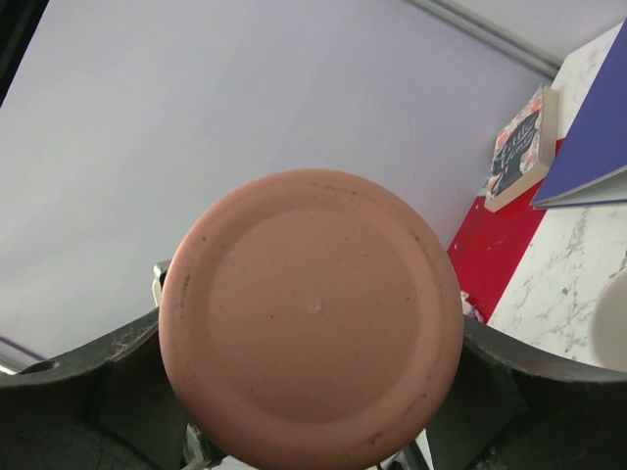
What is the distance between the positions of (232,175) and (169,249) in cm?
19.5

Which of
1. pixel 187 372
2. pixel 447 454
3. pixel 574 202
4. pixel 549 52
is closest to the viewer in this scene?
pixel 187 372

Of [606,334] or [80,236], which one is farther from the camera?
[80,236]

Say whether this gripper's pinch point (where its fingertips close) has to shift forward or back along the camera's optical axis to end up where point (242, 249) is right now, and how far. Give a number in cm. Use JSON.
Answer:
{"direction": "back", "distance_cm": 6.8}

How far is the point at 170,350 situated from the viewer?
7.7cm

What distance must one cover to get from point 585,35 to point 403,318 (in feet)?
2.624

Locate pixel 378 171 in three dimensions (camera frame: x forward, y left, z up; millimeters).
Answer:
(764, -133, 128)

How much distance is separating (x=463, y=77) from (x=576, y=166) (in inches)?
14.84

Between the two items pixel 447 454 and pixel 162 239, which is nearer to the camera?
pixel 447 454

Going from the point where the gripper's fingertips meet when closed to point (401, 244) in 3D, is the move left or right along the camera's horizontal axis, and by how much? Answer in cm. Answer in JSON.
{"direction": "right", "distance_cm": 2.1}

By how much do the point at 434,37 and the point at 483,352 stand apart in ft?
2.653

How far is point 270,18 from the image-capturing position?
735mm

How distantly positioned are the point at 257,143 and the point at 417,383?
722 mm

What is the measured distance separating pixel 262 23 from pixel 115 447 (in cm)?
80.4

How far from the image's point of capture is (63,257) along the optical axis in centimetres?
76.7

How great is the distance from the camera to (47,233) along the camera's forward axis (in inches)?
30.02

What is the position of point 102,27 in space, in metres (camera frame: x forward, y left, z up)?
(0.730, 0.404, 0.402)

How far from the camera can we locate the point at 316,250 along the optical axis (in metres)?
0.081

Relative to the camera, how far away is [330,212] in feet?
0.272

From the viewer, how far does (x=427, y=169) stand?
0.766 metres

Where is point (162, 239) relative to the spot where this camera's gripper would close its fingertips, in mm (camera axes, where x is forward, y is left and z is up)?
(618, 299, 14)

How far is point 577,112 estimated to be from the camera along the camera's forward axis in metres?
0.573

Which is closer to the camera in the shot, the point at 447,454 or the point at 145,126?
the point at 447,454

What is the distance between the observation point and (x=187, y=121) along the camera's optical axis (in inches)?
29.44

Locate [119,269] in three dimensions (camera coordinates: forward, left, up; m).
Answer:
(0.771, 0.391, -0.068)

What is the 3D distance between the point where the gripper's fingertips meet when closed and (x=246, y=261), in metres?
0.071

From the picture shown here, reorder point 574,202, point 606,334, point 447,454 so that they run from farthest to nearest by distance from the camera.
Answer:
point 574,202, point 606,334, point 447,454
